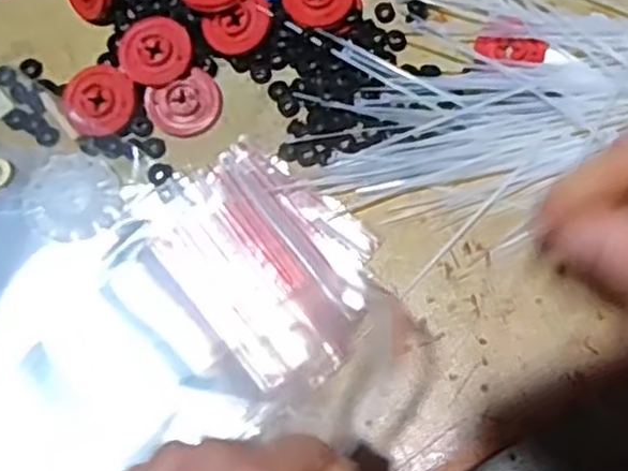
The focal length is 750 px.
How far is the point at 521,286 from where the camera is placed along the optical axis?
314 millimetres

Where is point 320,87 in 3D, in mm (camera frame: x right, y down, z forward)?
(4, -67, 336)

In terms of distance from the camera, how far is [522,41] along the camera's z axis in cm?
33.8

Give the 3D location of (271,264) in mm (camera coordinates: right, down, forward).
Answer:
(-17, 12, 326)

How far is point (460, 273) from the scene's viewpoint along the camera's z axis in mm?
320

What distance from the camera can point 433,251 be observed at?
0.324 meters

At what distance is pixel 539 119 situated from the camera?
12.86 inches

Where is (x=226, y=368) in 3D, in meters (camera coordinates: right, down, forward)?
(-0.034, 0.053, 0.311)

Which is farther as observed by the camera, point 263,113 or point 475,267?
point 263,113

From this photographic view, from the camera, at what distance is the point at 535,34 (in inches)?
13.21

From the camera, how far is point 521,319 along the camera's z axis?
1.018ft

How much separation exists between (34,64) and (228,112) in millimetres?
98

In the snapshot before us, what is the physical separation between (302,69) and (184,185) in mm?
76

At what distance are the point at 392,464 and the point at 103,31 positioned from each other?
0.241 metres

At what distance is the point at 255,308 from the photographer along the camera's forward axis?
319 millimetres

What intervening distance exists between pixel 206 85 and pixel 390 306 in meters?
0.134

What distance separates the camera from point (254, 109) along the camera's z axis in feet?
1.156

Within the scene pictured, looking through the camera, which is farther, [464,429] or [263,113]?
[263,113]

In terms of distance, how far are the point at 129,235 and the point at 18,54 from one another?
0.369 ft

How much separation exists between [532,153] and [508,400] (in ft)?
0.350

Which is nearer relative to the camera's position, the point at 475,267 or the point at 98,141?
the point at 475,267
